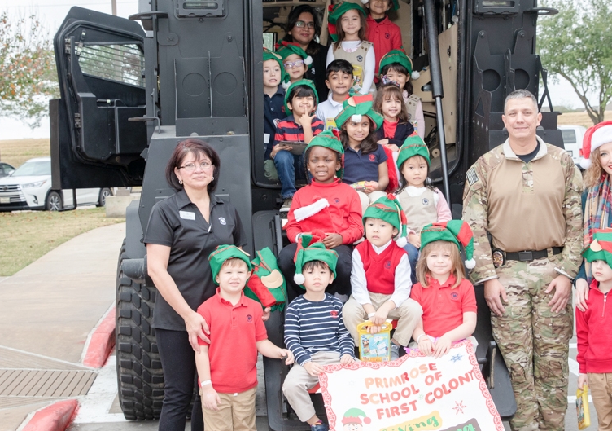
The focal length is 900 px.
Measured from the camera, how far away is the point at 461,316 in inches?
171

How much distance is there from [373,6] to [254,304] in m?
3.40

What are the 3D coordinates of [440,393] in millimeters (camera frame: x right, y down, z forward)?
(621, 820, 4146)

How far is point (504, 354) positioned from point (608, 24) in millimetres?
35546

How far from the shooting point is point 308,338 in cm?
434

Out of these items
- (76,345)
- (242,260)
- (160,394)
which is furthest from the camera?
(76,345)

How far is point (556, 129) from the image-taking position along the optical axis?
5.39 metres

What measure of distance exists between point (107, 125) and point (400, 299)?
298 cm

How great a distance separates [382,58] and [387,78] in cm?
62

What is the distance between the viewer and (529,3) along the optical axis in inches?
221

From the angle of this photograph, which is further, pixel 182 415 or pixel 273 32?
pixel 273 32

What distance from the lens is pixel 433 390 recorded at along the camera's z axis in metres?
4.15

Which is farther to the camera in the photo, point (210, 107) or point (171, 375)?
point (210, 107)

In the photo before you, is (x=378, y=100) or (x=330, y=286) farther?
(x=378, y=100)

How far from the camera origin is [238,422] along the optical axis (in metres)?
4.22

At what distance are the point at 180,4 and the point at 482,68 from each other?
1920 mm

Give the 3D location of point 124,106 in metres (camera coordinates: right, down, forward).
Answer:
(-1.39, -0.84, 6.93)

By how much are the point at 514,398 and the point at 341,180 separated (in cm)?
162

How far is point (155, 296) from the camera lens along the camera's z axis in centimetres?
506

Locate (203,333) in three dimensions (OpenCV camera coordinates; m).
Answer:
(-0.46, 0.53, 4.09)

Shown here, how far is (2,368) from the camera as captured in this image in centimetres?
686

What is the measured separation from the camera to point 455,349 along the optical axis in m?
4.24

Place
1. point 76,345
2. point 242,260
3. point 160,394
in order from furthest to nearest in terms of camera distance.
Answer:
point 76,345, point 160,394, point 242,260
